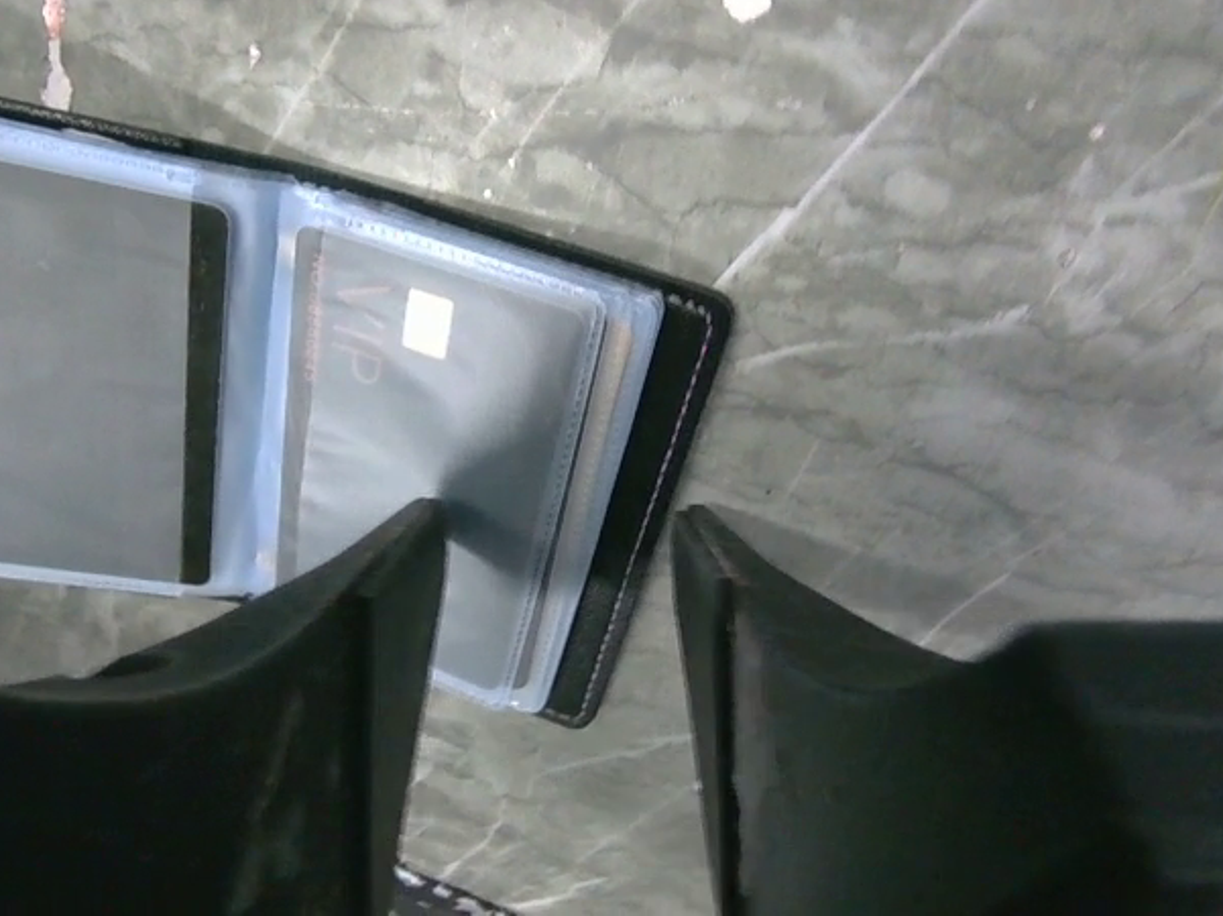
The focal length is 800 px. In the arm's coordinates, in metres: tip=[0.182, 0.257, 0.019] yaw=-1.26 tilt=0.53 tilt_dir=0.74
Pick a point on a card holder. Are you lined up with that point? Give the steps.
Card holder: pixel (611, 493)
Spot straight below the gripper: (581, 494)
Offset right in the picture ≈ 0.005 m
Offset up in the picture ≈ 0.000 m
Picture right, in the arm's axes = (cos(yaw), sin(yaw)) = (cos(-1.26), sin(-1.26)) = (0.306, -0.952)
Picture up, in the arm's axes = (-sin(yaw), cos(yaw)) = (0.952, 0.306)
Move = offset right × picture right + offset up × picture up = 0.005 × (0.306, -0.952) + 0.000 × (0.952, 0.306) = (0.002, -0.005) m
Target = tip + move = (0.182, 0.257) + (0.002, -0.005) = (0.184, 0.252) m
Length of the move = √(0.002² + (-0.005)²) = 0.005 m
Lined up (within 0.02 m)? 0.005 < 0.02, so yes
